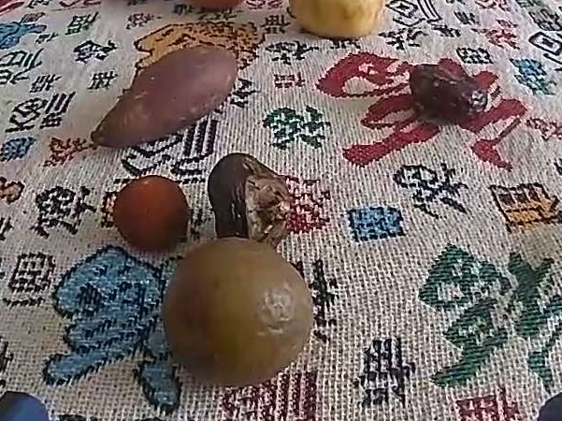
In a nearest-first ordering of the dark date and the greenish-brown round fruit at [237, 312] by distance from the camera, would placing the greenish-brown round fruit at [237, 312] second be wrong or correct?
=> wrong
If the image's left-right axis were reversed, which side of the sweet potato would the dark date be on: left or right?
=> left
From the camera's viewpoint, on which side of the dark date is the dark wrinkled fruit at [247, 198] not located: right or left?
=> right
If the photo were flipped upside down, which of the small reddish fruit at [151, 213] or the sweet potato would end up nearer the top edge?
=> the small reddish fruit
Scanning upward from the bottom edge of the image, which of the greenish-brown round fruit at [237, 312] or the small reddish fruit at [151, 213] do you hit last?
=> the small reddish fruit
